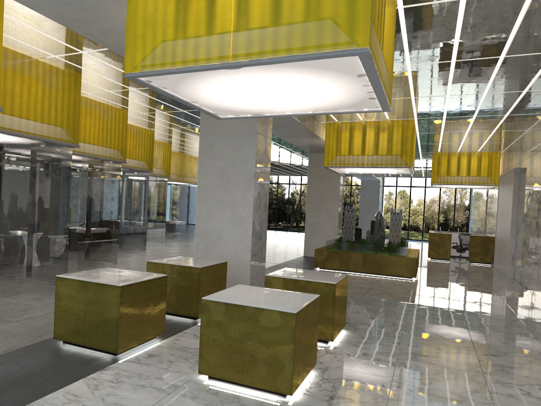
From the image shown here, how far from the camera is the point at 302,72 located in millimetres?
6414

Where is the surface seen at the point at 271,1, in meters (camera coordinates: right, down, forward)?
(0.00, -2.32, 5.83)

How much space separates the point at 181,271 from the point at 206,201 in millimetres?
3525

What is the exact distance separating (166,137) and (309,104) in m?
17.9

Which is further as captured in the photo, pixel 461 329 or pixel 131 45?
pixel 461 329

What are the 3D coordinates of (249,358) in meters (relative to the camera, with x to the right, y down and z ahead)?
(-0.28, 2.03, 6.43)

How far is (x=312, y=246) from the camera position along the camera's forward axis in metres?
26.4

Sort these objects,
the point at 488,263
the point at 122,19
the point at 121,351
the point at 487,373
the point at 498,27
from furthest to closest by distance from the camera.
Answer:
the point at 488,263, the point at 498,27, the point at 487,373, the point at 122,19, the point at 121,351

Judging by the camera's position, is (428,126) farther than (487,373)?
Yes

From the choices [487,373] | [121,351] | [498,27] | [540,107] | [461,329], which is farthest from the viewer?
[540,107]

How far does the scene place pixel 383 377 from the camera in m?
7.80

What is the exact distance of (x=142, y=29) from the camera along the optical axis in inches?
248

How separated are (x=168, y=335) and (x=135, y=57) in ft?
16.4

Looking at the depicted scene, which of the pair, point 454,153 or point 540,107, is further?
point 454,153

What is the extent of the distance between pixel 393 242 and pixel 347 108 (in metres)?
14.5

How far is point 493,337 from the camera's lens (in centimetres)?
1131

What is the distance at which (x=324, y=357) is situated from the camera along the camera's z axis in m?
8.46

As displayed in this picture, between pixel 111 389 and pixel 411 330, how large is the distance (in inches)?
284

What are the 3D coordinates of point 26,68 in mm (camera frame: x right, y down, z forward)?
(-5714, -3245, 10670)

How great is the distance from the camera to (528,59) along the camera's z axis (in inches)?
481

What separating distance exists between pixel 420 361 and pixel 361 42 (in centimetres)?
567

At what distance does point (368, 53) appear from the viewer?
559 centimetres

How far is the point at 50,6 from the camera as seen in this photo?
6.90 meters
